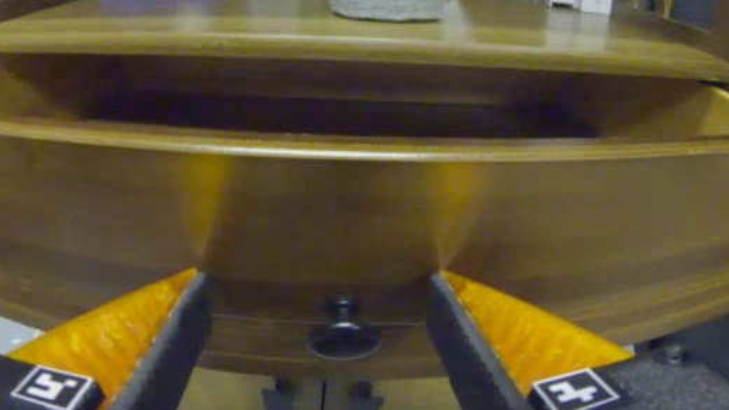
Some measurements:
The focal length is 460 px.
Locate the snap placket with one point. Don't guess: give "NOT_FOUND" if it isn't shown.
NOT_FOUND

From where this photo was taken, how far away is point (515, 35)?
About 0.244 m

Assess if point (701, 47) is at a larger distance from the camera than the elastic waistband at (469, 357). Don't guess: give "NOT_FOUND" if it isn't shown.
NOT_FOUND

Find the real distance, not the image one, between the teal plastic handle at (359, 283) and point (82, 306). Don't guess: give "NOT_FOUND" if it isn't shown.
NOT_FOUND

